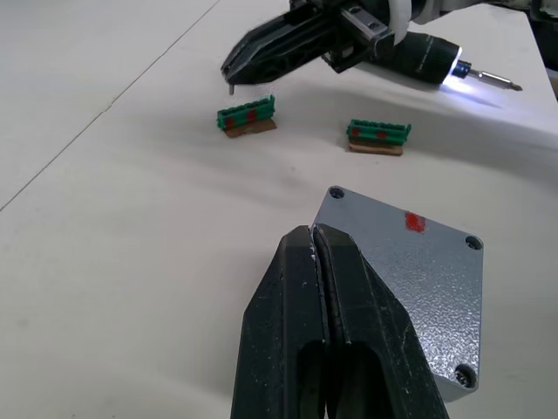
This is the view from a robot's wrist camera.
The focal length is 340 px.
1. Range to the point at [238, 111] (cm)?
25.0 centimetres
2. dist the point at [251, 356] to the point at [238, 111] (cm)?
21.6 centimetres
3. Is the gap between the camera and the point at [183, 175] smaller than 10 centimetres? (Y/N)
N
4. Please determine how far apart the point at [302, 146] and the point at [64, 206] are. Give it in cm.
16.2 centimetres
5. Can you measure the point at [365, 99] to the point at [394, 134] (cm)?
6.1 centimetres
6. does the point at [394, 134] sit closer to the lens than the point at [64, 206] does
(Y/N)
N
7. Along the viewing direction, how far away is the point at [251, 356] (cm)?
5.7 centimetres
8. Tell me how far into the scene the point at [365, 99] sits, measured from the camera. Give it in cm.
29.6 centimetres
